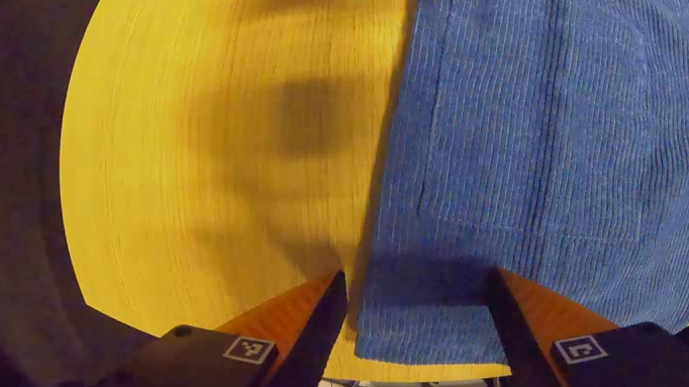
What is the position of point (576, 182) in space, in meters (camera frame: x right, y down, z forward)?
(0.114, -0.004, 0.131)

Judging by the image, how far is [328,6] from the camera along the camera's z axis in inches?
5.98

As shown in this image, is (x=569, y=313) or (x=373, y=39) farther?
(x=373, y=39)

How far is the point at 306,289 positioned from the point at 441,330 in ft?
0.268

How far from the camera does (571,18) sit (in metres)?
0.114

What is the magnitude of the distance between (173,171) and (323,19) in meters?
0.137

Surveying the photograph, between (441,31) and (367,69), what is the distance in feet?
0.144

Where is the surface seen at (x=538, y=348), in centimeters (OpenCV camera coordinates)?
(5.6, 5.7, 7.6)

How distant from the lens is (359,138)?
159mm

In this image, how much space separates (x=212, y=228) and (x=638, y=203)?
248 mm

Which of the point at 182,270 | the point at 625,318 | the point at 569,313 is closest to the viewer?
the point at 569,313

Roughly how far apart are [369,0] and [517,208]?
0.148 metres

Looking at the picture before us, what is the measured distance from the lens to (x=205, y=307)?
20.1 centimetres

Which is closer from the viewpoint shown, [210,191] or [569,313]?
[569,313]

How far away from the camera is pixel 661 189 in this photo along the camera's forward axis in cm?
11.5

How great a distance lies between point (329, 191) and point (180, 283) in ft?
0.457

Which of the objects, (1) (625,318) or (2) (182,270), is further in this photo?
(2) (182,270)

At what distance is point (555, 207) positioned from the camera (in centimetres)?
13.4

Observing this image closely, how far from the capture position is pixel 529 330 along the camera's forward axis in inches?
3.43

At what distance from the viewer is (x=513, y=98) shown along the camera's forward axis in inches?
5.26

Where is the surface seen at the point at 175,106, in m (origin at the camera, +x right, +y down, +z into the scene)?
(-0.112, -0.059, 0.182)

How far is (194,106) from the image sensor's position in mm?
178

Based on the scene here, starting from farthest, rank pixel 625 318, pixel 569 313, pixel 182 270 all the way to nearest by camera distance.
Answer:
pixel 182 270 > pixel 625 318 > pixel 569 313
